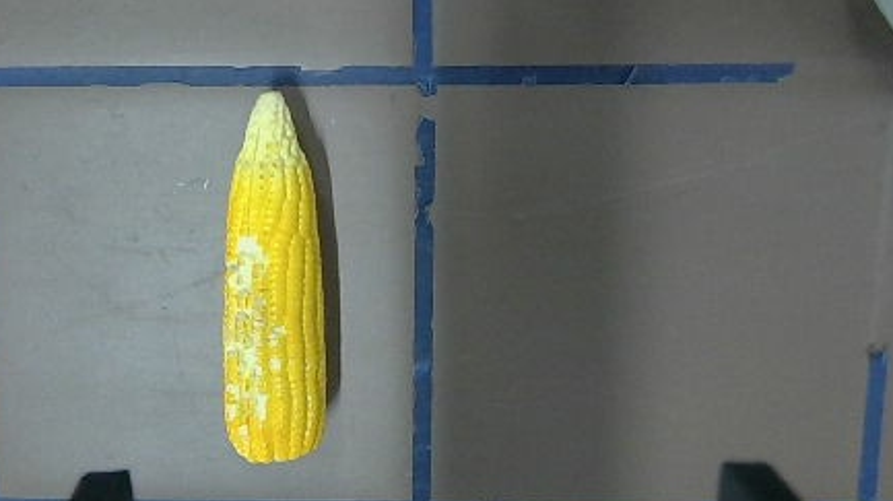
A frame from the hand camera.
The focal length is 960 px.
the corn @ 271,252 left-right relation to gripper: left
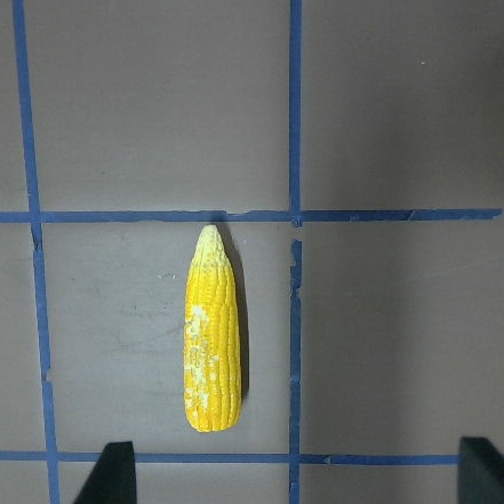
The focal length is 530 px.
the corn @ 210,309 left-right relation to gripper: left
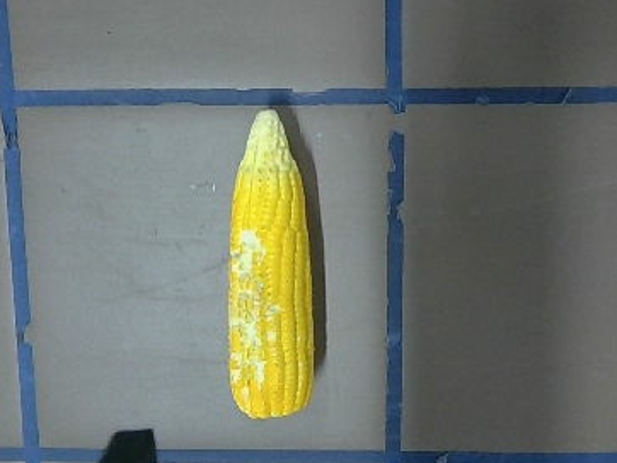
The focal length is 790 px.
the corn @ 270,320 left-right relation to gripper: left
